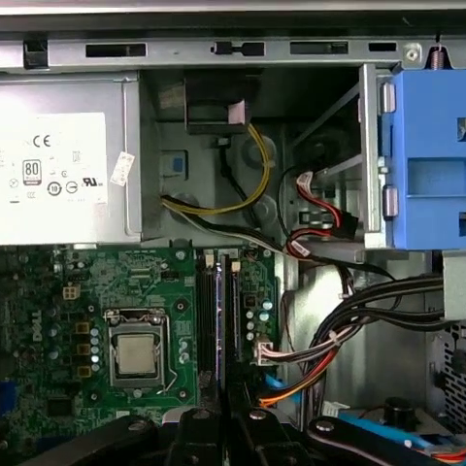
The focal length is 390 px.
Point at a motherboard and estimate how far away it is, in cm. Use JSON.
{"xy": [105, 329], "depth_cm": 32.3}
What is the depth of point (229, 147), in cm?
33.3
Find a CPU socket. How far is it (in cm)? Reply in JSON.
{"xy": [137, 330], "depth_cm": 32.0}
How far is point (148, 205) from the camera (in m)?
0.21
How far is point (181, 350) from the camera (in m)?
0.33
